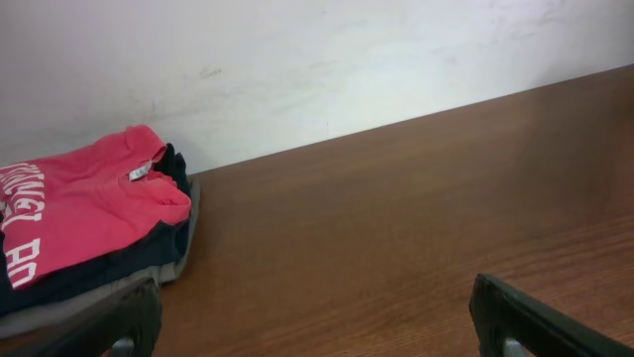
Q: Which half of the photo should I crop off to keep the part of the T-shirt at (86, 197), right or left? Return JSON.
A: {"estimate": "right"}
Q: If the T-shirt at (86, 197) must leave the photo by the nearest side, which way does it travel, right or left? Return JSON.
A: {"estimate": "left"}
